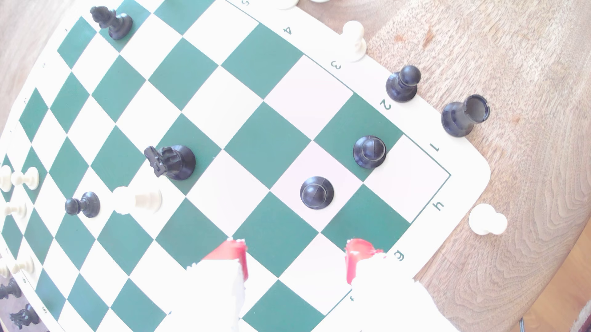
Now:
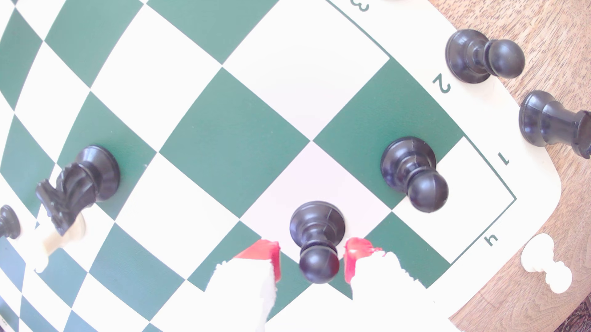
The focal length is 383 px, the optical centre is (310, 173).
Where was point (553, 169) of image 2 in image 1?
[478, 154]
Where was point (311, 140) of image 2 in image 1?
[312, 140]
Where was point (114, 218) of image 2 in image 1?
[185, 194]
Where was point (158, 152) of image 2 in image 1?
[223, 149]
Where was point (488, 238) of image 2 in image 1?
[436, 204]
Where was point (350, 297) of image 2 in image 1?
[342, 249]
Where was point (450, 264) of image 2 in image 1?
[409, 223]
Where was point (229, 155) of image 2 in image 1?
[265, 150]
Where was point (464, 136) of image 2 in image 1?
[403, 134]
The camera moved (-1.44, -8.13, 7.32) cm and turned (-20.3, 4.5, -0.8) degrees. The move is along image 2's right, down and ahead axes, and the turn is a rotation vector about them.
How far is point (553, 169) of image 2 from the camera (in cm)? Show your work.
In image 1: (478, 154)
Lens distortion: too large to triangulate
Depth by eye: about 12.4 cm
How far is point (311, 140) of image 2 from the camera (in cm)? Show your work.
In image 1: (312, 140)
Lens distortion: small
Corrected for the turn = (312, 140) rotated by (20.3, -4.5, 0.8) degrees = (282, -8)
Parallax in y = -8 - 140 = -148 px
Pixels from centre = -8 - 173 = -181 px
Depth = (focal length * move down - pixels from centre * move ahead) / parallax = (383 * (-8.13) - (-181) * 7.32) / (-148) = (-3113.79 - (-1324.92)) / (-148) = -1788.87 / (-148) = 12.1 cm
